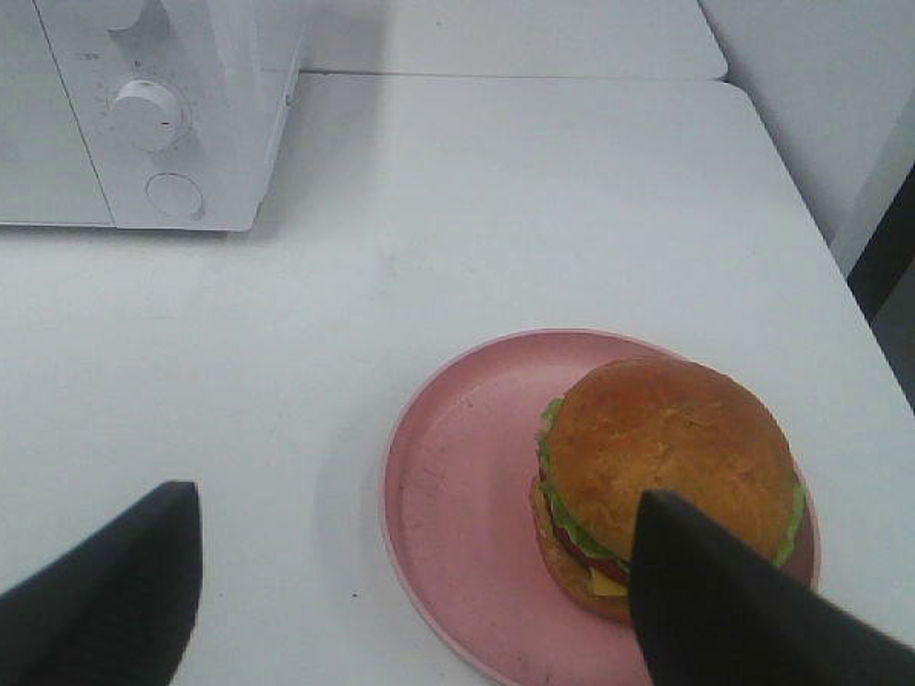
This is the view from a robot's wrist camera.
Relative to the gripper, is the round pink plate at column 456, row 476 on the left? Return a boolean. false
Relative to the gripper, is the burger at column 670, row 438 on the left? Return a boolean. false
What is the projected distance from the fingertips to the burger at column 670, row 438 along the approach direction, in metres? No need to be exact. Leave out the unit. 0.15
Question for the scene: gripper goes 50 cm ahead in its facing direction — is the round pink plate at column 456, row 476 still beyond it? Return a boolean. false
